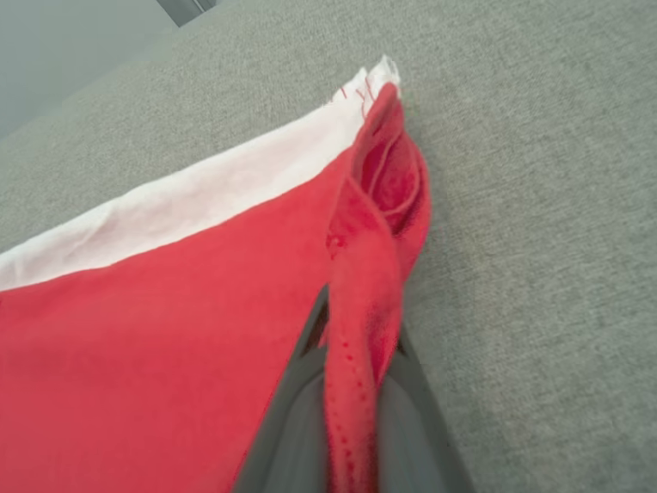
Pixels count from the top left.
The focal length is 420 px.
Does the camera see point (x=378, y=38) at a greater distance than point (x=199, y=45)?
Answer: Nope
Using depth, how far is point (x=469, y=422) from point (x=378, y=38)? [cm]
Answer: Around 15.7 centimeters
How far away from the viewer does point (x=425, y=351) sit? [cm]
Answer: Around 11.4 centimeters
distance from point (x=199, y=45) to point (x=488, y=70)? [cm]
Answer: Around 17.8 centimeters
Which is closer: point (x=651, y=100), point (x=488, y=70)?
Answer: Point (x=651, y=100)
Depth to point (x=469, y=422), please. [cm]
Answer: Around 10.5 centimeters
